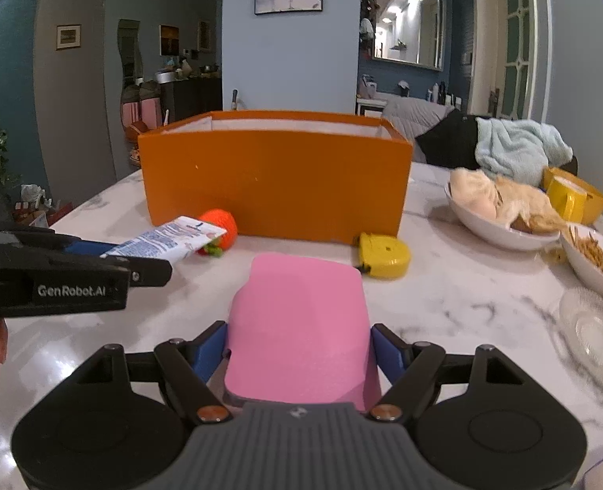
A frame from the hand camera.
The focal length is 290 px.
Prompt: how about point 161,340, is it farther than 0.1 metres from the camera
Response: Yes.

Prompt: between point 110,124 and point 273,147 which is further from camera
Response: Point 110,124.

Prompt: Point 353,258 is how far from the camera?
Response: 0.300 metres.

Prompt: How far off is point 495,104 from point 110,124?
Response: 3.067 metres.

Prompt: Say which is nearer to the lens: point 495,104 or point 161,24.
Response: Point 495,104.

